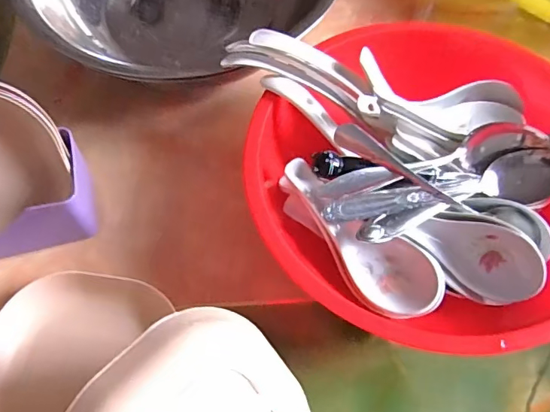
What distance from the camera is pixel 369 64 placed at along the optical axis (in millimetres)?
349

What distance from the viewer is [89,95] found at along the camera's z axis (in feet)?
1.480

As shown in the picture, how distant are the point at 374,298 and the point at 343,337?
0.047 m

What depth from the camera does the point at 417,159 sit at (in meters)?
0.343

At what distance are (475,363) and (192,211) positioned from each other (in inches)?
9.33

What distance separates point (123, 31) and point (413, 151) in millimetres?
296

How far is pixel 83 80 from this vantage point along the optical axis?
17.94 inches

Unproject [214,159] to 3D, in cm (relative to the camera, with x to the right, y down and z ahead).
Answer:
(-5.2, -4.0, 42.0)

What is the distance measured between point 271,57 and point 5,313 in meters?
0.256

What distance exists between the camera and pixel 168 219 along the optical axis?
0.395m

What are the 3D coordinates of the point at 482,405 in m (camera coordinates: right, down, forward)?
(0.139, 0.134, 0.329)

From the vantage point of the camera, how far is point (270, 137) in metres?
0.354

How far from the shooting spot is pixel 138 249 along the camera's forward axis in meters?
0.382

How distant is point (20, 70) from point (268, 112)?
0.269 metres

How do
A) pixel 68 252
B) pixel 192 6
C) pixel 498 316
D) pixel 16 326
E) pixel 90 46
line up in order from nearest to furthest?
pixel 498 316, pixel 16 326, pixel 68 252, pixel 90 46, pixel 192 6

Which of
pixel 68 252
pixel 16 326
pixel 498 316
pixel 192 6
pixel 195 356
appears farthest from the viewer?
pixel 192 6

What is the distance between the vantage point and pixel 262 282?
366mm

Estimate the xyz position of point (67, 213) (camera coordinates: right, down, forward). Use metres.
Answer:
(-0.143, 0.005, 0.335)

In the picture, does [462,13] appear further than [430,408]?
Yes

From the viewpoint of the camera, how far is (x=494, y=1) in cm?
50.6

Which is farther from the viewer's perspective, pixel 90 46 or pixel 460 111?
pixel 90 46

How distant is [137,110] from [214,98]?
7.0 centimetres

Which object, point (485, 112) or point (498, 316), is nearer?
point (498, 316)
